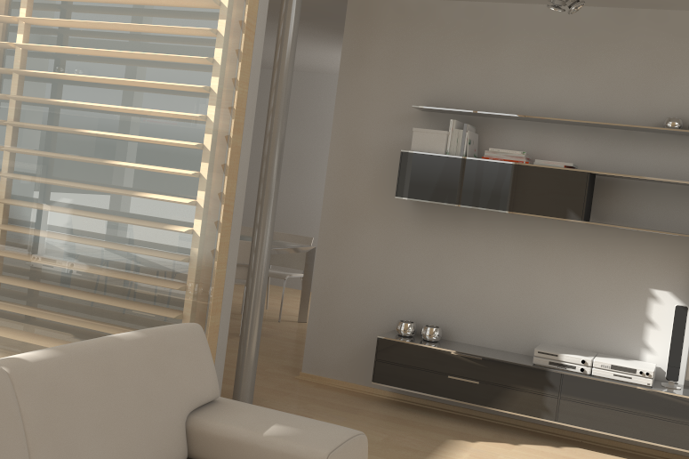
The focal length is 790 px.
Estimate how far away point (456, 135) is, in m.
5.075
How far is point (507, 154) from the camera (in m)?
4.928
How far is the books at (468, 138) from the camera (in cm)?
504.7
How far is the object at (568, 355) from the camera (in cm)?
481.6
